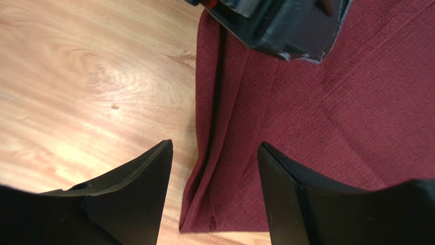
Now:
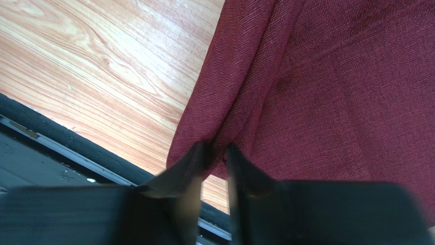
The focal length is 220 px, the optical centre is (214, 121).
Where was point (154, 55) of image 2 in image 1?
[97, 159]
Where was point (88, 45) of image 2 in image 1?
[34, 157]
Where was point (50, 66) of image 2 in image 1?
out of view
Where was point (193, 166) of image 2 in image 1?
on the gripper
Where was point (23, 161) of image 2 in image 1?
out of view
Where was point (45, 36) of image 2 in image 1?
out of view
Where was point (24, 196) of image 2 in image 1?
on the gripper
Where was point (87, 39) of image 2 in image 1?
[33, 153]
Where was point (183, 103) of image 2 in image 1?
hidden
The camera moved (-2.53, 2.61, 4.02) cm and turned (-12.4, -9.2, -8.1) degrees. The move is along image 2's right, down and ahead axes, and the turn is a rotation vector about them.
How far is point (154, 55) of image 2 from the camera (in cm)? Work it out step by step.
In image 1: (97, 159)
Lens distortion: small
Corrected for the turn = (97, 159) rotated by (12.4, 9.2, 8.1) degrees = (139, 97)
Parallax in y = 97 - 55 = 42 px
Pixels from centre = 97 - 121 = -24 px
Depth = (focal length * move down - pixels from centre * move ahead) / parallax = (220 * 2.61 - (-24) * 4.02) / 42 = (574.2 - (-96.48)) / 42 = 670.68 / 42 = 16.0 cm
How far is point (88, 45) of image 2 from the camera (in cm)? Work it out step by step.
In image 1: (34, 157)
Lens distortion: small
Corrected for the turn = (34, 157) rotated by (12.4, 9.2, 8.1) degrees = (87, 87)
Parallax in y = 87 - 45 = 42 px
Pixels from centre = 87 - 121 = -34 px
Depth = (focal length * move down - pixels from centre * move ahead) / parallax = (220 * 2.61 - (-34) * 4.02) / 42 = (574.2 - (-136.68)) / 42 = 710.88 / 42 = 16.9 cm
